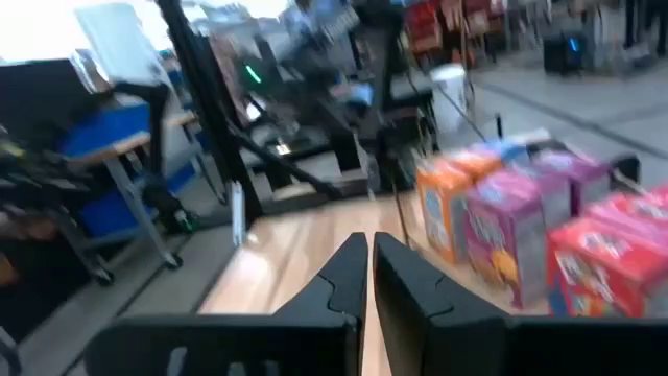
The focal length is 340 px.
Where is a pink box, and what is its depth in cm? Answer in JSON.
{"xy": [508, 200], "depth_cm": 33.0}
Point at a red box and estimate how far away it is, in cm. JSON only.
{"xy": [606, 264], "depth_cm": 23.5}
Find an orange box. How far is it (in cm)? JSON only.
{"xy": [444, 182], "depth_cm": 41.0}
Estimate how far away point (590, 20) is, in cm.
359.3
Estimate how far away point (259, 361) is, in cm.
3.5
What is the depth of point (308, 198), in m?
0.890
